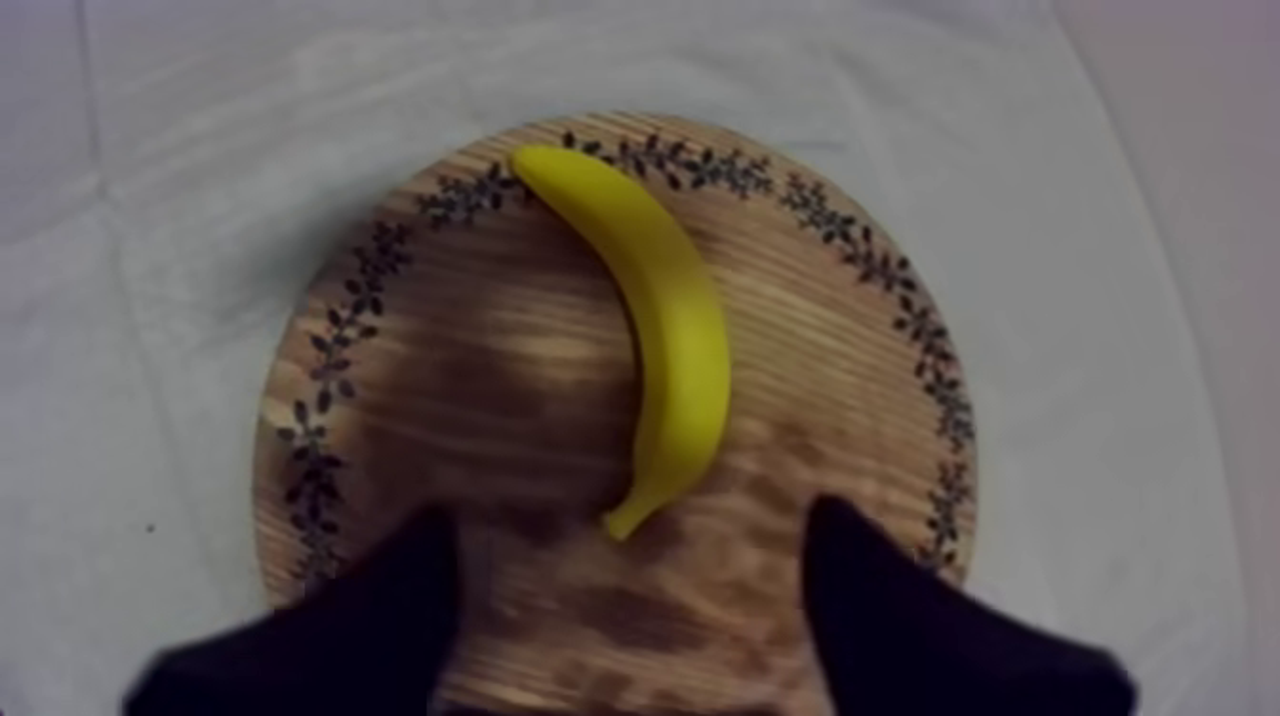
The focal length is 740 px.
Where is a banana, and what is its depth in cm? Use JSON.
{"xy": [637, 237], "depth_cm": 26.3}
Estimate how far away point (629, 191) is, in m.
0.26
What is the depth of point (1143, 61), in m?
0.41
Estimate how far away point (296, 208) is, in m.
0.26
